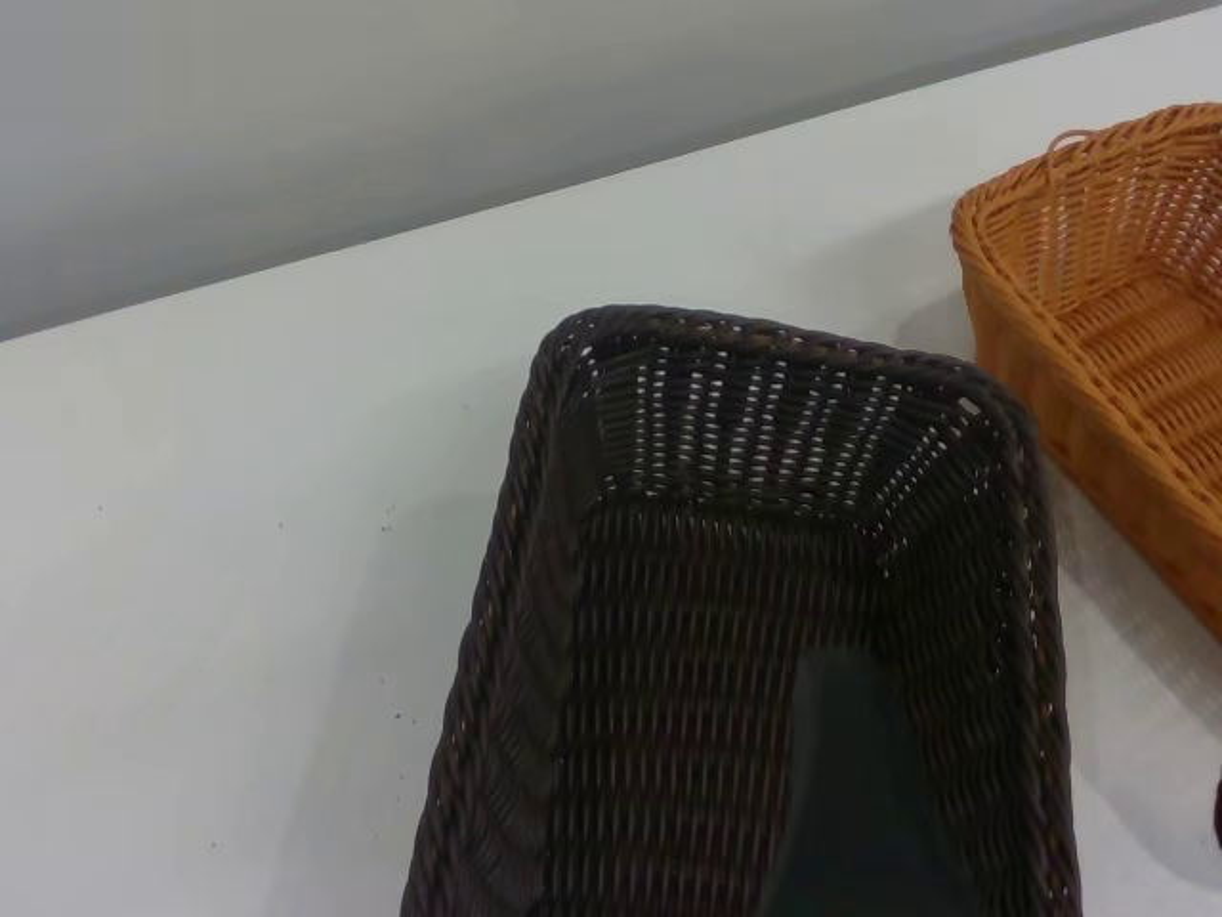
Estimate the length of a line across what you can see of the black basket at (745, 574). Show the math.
Real size ≈ 20.8 cm
Edges: (472, 611), (1058, 611)
Apparent size = 1058 - 472 = 586 px
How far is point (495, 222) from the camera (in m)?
0.666
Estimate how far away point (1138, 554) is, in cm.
55.8
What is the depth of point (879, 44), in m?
0.823
